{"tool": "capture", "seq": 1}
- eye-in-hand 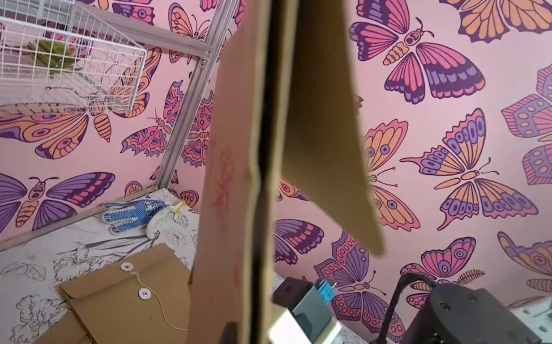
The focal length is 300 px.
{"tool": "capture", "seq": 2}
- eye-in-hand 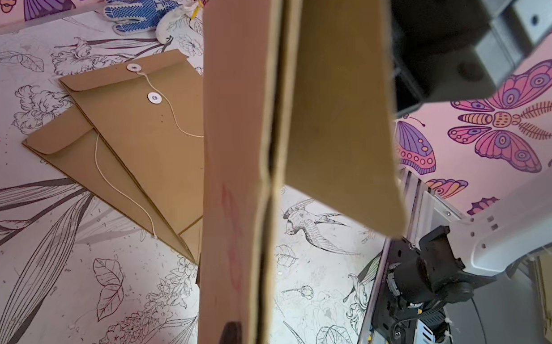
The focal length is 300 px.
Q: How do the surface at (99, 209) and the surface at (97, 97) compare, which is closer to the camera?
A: The surface at (99, 209)
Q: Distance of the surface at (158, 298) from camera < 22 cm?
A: No
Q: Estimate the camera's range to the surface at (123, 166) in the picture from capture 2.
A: Approx. 41.4 cm
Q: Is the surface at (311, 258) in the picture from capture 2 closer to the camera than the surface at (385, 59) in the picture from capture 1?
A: Yes
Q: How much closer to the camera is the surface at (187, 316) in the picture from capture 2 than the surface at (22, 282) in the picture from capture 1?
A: 9.1 cm
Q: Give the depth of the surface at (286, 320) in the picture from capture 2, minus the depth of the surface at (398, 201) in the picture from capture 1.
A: -31.0 cm
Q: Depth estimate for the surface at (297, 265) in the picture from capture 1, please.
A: Approx. 84.9 cm
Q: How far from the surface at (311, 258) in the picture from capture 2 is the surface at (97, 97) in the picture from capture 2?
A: Approx. 41.9 cm
